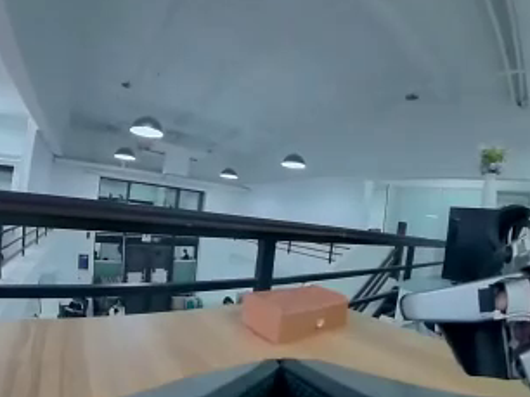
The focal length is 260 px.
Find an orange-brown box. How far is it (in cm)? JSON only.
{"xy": [293, 314], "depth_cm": 55.0}
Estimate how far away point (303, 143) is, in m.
6.130
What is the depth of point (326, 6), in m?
2.486
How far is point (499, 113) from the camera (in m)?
3.373
